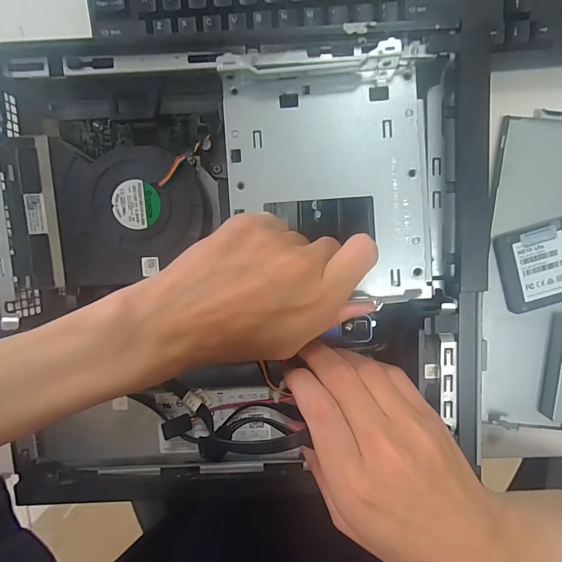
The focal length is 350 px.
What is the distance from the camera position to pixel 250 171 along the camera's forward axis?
0.226m

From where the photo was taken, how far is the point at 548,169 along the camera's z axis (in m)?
0.286

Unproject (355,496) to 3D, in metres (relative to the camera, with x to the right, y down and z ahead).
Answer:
(0.038, 0.108, 0.174)

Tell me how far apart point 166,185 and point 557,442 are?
40.3cm

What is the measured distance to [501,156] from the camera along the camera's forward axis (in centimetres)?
28.3

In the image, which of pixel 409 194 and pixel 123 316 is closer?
pixel 123 316

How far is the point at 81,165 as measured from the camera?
0.235 m

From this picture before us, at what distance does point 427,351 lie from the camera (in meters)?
0.225

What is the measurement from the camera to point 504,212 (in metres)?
0.287

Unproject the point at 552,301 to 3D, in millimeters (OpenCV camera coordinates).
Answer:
(235, 17, 293)

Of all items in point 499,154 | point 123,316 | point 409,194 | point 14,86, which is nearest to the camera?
point 123,316

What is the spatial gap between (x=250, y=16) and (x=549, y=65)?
235 mm

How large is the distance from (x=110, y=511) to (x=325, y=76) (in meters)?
0.524

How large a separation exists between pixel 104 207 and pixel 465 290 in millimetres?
239

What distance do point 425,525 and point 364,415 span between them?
0.061 metres

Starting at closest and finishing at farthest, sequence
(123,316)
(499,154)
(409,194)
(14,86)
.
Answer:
1. (123,316)
2. (409,194)
3. (14,86)
4. (499,154)

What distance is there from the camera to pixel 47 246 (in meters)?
0.252

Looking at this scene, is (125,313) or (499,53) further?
(499,53)

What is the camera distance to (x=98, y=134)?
29.5cm

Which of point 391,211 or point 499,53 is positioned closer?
point 391,211

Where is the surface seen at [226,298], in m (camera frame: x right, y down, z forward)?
(-0.028, 0.009, 0.184)

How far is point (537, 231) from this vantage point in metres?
0.288
